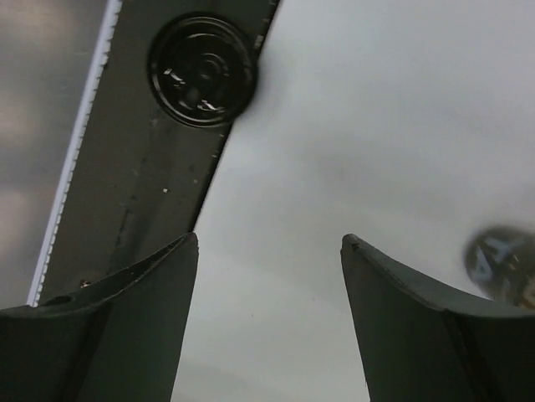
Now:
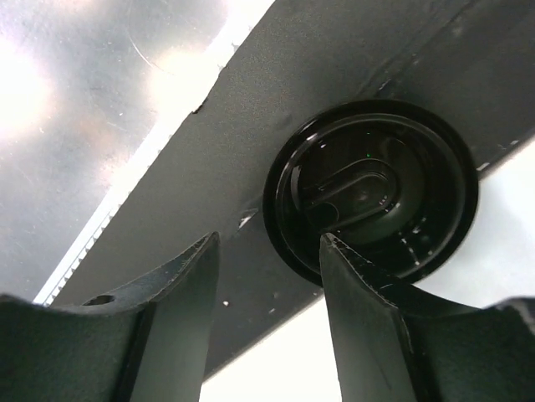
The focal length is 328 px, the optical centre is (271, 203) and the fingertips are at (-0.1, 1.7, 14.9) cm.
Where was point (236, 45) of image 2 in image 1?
[114, 25]
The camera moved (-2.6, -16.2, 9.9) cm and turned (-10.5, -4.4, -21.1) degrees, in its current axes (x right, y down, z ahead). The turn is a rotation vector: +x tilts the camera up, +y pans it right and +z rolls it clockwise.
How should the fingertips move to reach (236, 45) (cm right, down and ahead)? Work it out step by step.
In image 1: (114, 25)
Lens distortion: small
Without the rotation = (114, 25) rotated by (10.5, 4.4, 21.1) degrees = (217, -103)
Shift in y = -103 - 45 = -148 px
Pixels from centre = -103 - 203 = -306 px
Depth = (focal length × move down - pixels from centre × move ahead) / shift = (328 × (-16.2) - (-306) × 9.9) / (-148) = (-5313.6 - (-3029.4)) / (-148) = -2284.2 / (-148) = 15.4 cm
Right of the camera = (x - centre x) × depth / focal length = (236 - 271) × 15.4 / 328 = -1.6 cm
Down from the camera = (y - centre y) × depth / focal length = (45 - 203) × 15.4 / 328 = -7.4 cm
From the fingertips = (right, down, depth) - fingertips = (-1.6, -7.4, 15.4) - (-0.1, 1.7, 14.9) = (-1.5, -9.1, 0.5) cm
Between the fingers? no
